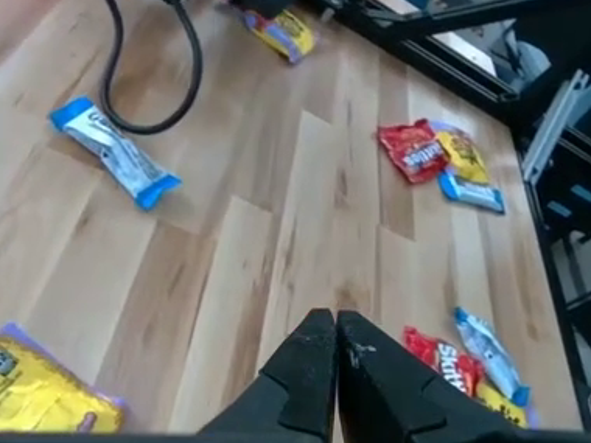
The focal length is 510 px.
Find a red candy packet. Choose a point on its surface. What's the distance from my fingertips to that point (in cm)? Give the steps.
Where the fingertips would meet: pixel (339, 336), depth ≈ 11.0 cm
Red candy packet: pixel (411, 145), depth ≈ 52.9 cm
Ahead = object depth - fingertip depth = 52.9 - 11.0 = 41.9 cm
Right of the fingertips ≈ 11.5 cm
Down from the fingertips ≈ -12.7 cm
Straight-line distance = sqrt(ahead^2 + right^2 + down^2) = sqrt(41.9^2 + 11.5^2 + (-12.7)^2) = 45.3 cm
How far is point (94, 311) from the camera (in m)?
0.284
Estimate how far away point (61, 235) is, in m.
0.298
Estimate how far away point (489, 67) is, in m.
0.786
